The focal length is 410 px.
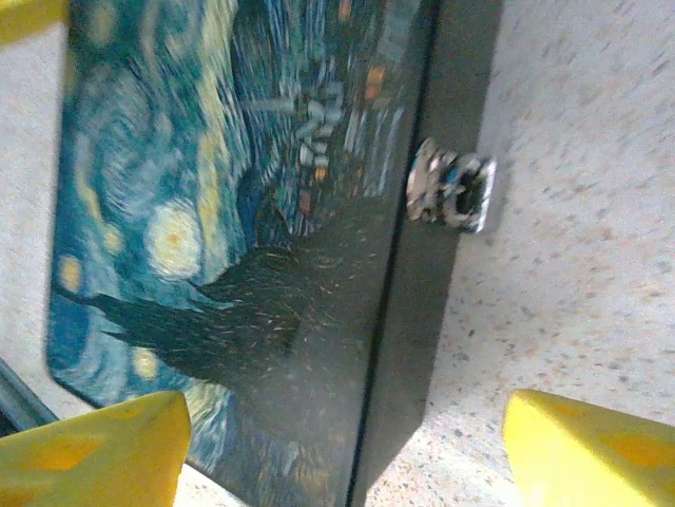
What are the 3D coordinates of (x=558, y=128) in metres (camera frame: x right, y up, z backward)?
(0.090, 0.053, -0.168)

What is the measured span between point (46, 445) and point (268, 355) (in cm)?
7.3

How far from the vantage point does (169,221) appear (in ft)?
0.52

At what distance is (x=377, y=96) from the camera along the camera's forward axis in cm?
11.5

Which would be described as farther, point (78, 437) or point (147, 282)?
point (147, 282)

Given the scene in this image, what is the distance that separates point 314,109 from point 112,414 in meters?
0.10

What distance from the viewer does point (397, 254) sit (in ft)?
0.38

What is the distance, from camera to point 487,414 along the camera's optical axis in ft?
0.61

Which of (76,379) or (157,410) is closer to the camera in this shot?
(157,410)

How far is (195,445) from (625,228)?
0.608ft

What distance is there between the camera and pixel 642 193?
15.6cm

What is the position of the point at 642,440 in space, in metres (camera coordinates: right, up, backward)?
(0.052, -0.031, -0.069)

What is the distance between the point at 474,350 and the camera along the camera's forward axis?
189mm

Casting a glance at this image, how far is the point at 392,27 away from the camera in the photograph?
112mm

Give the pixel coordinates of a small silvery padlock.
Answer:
(452, 196)

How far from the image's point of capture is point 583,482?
6.4 centimetres

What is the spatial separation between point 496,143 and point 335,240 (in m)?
0.10

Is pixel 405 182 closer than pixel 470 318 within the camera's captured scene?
Yes
